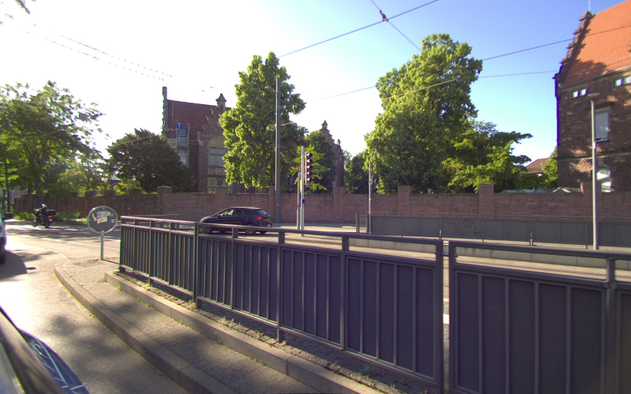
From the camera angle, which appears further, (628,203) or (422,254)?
(628,203)

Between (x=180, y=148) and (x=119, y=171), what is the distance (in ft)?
37.7

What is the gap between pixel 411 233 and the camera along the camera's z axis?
41.9 feet

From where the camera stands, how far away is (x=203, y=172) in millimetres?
48329

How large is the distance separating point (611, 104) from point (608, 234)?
2515 centimetres

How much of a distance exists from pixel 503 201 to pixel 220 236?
1599cm

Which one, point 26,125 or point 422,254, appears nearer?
point 422,254

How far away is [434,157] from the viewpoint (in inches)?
917

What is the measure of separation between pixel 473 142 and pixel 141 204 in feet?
93.7

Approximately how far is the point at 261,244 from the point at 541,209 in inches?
610

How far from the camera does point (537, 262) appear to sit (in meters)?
8.85

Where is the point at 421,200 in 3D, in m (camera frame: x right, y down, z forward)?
(7.17, 0.28, 21.24)

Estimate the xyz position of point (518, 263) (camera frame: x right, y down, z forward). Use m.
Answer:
(5.62, 1.77, 8.85)

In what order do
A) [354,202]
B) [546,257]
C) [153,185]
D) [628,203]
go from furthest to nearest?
1. [153,185]
2. [354,202]
3. [628,203]
4. [546,257]

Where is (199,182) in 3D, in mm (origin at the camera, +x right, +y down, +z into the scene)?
(-16252, -1894, 48015)

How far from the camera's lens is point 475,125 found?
91.6 feet

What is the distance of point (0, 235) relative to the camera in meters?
8.59

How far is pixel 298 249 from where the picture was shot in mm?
11824

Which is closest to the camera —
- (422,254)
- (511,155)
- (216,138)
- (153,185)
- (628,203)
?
(422,254)

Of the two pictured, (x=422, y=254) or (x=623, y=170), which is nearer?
(x=422, y=254)

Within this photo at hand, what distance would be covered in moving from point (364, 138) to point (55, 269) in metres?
36.5

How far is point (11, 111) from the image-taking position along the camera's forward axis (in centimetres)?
2686

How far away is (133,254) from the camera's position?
1025 centimetres
